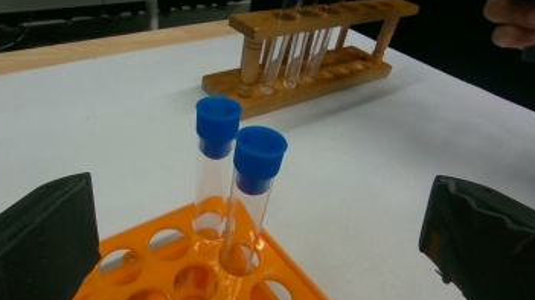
(1) How far away from the viewer does the blue cap at pixel column 218, row 108 sit?
[A] 4.7 inches
[B] 3.1 inches
Solution: A
(2) Determine whether the blue cap at pixel column 218, row 108 is wider than 1 inch.
[A] Yes
[B] No
Solution: B
(3) How long is the blue cap at pixel column 218, row 108, measured along its longest visible side? Give it in inches.
Solution: 0.9 inches
